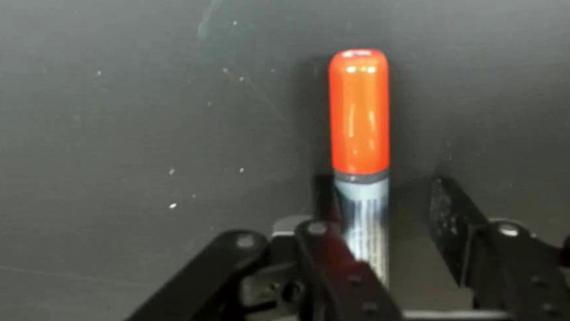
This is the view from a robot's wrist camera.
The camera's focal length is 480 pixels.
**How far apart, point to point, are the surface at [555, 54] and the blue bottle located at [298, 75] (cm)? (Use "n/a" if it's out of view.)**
n/a

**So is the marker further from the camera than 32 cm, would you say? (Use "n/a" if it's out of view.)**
Nope

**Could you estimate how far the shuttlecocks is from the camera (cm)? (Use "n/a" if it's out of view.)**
n/a

